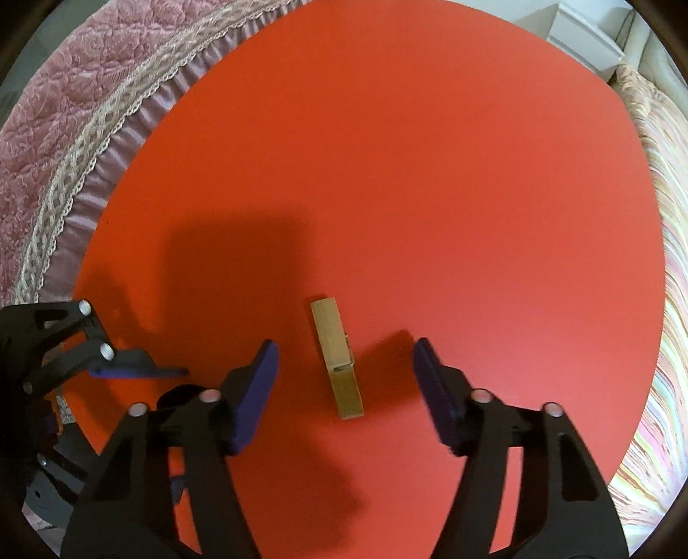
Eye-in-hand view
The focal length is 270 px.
(1) Give the depth of point (226, 146) relative to the camera.
Solution: Approximately 163 mm
(2) Estimate how far from the lens point (192, 250) is.
Solution: Approximately 147 mm
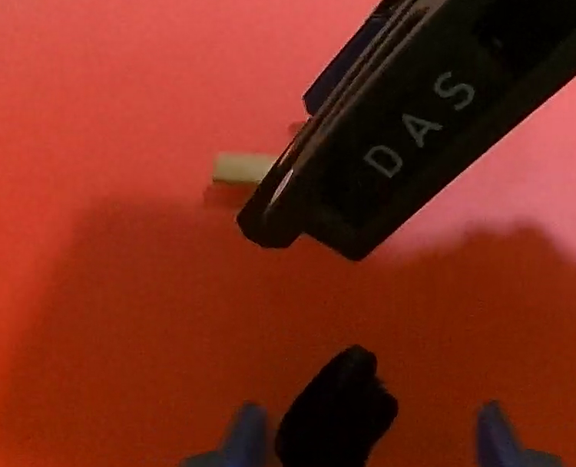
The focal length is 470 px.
(3) Give the depth of point (312, 141) relative to the camera.
Solution: Approximately 89 mm
(4) Estimate how far from the lens point (108, 255) is.
Solution: Approximately 162 mm
